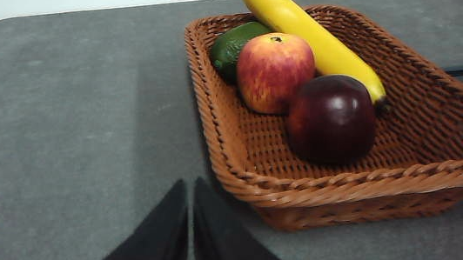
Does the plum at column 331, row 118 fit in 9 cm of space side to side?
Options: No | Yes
Yes
